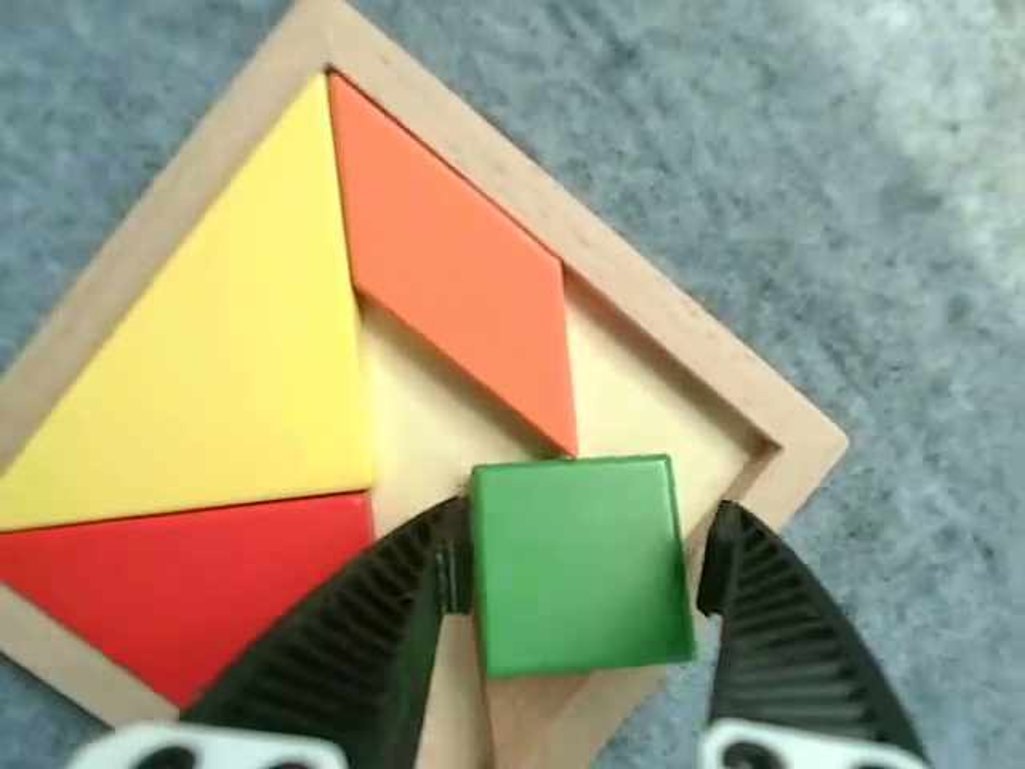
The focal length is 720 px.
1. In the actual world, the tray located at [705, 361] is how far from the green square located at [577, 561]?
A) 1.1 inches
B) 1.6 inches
B)
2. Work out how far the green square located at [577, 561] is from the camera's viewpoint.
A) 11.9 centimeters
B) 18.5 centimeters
A)
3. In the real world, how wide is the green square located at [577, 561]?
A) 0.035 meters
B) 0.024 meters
A)
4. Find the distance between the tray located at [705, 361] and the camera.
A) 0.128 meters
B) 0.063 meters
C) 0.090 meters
A)
